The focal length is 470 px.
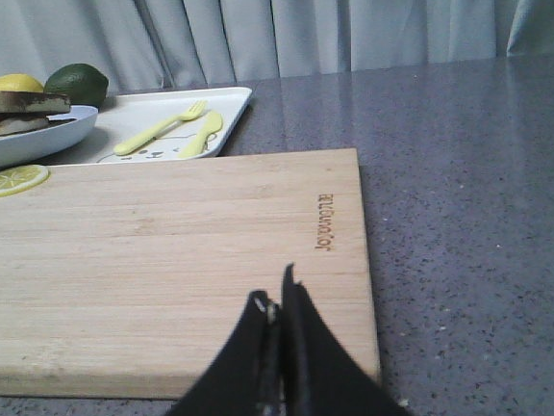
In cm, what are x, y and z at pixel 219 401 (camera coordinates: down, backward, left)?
(2.7, -6.8, 0.8)

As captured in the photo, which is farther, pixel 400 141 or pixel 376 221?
pixel 400 141

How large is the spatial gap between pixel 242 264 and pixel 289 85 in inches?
19.22

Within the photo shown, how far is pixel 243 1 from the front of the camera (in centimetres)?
69.6

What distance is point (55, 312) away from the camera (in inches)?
9.43

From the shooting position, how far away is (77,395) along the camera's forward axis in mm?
210

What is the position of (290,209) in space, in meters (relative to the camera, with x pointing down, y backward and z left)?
(0.001, -0.305, -0.009)

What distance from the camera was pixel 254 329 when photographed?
8.9cm

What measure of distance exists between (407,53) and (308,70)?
0.151 m

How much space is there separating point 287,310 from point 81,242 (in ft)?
0.781

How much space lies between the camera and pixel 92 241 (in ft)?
0.988

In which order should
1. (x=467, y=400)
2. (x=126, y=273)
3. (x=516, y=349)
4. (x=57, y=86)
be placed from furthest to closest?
(x=57, y=86) > (x=126, y=273) > (x=516, y=349) > (x=467, y=400)

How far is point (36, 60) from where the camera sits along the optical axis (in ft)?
2.532

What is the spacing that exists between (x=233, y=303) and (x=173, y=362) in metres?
0.041

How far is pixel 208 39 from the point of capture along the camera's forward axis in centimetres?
72.5

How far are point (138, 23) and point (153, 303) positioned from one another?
597mm

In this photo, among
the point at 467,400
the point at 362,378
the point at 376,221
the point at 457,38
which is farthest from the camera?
the point at 457,38

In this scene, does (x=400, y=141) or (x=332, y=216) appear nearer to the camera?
(x=332, y=216)

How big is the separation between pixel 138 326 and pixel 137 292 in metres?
0.028

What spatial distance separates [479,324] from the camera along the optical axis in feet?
0.734

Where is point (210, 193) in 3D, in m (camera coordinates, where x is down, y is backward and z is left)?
(-0.011, -0.345, 0.049)

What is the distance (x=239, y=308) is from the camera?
226 millimetres

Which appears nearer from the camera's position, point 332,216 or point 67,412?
point 67,412
